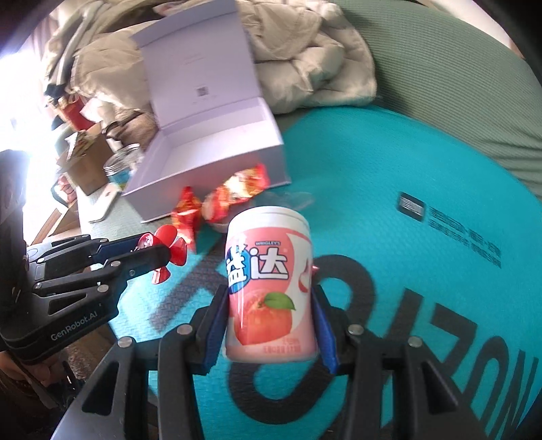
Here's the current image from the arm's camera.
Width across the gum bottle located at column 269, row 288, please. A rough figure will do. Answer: 4 centimeters
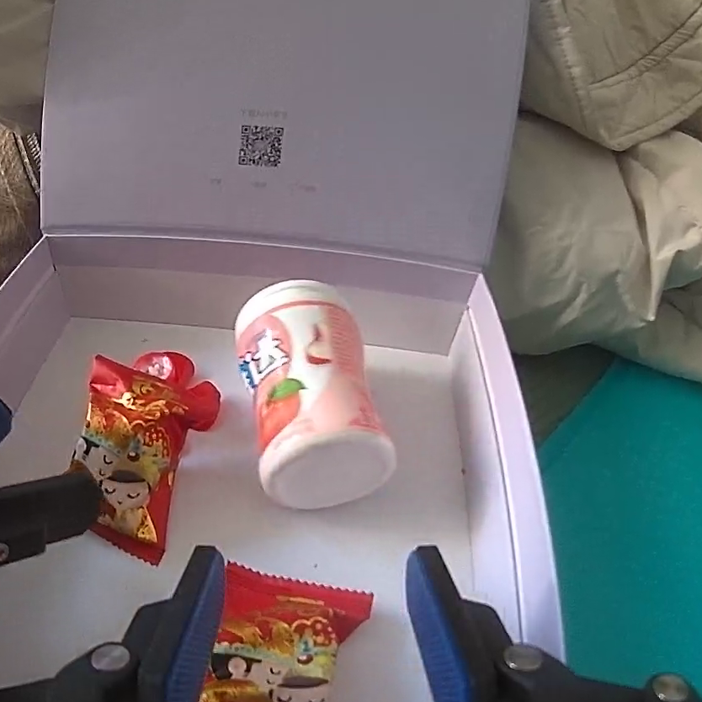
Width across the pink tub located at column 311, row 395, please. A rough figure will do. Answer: 4 centimeters
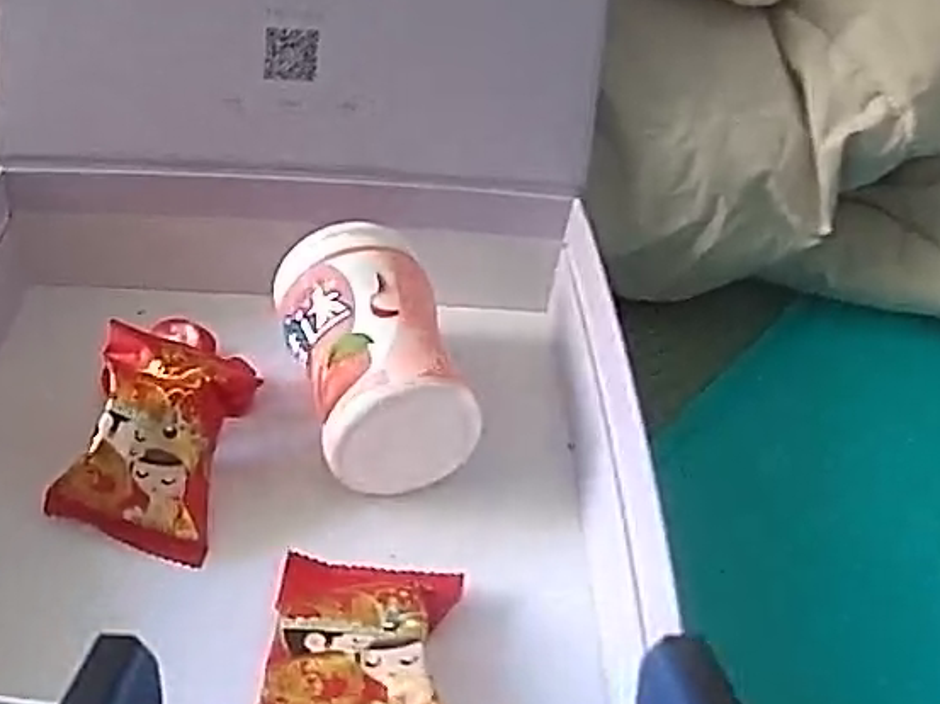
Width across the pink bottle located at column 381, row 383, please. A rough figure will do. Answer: 4 centimeters
